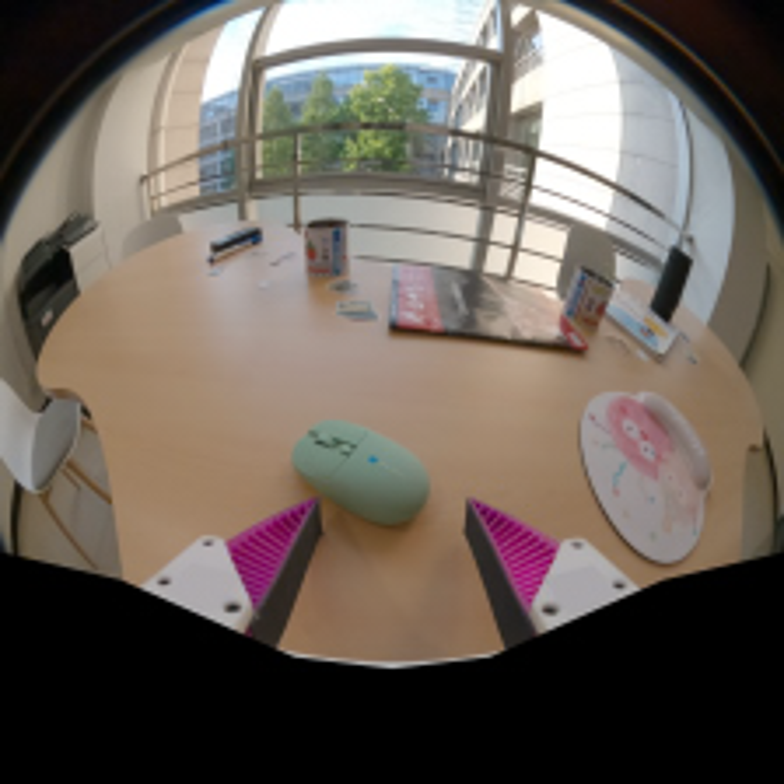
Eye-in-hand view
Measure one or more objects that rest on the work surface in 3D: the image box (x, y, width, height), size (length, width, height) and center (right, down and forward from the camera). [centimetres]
1. green computer mouse: [294, 420, 136, 105]; [9.2, 5.4, 3.2]; [-2.2, 5.7, 20.4] cm

